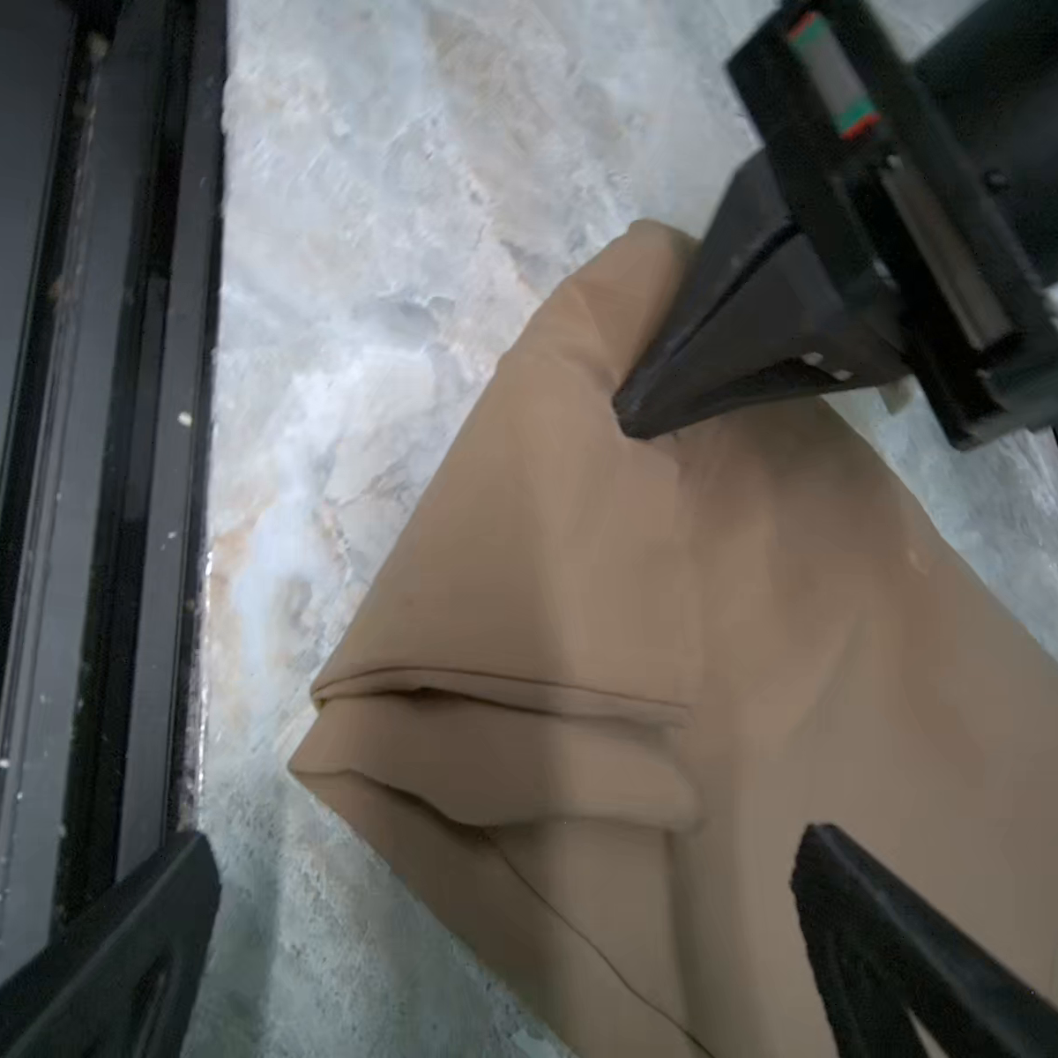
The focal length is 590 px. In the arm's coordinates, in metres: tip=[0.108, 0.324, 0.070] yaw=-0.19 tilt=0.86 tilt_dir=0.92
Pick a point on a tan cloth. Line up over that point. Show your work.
Tan cloth: pixel (680, 648)
Going straight down, the gripper lands at: (376, 809)
Gap right in the image: about 0.085 m
Gap up in the image: about 0.040 m
Image right, in the arm's axes = (cos(yaw), sin(yaw)) = (cos(-0.19), sin(-0.19)) = (0.982, -0.189)
Image up, in the arm's axes = (-sin(yaw), cos(yaw)) = (0.189, 0.982)
Move = gap right * image right + gap up * image up = 0.085 * (0.982, -0.189) + 0.040 * (0.189, 0.982) = (0.091, 0.023) m
Goal = tip + move = (0.108, 0.324) + (0.091, 0.023) = (0.199, 0.347) m
Length of the move = sqrt(0.091^2 + 0.023^2) = 0.094 m
Already lined up (within 0.02 m)? 0.094 >= 0.02, so no
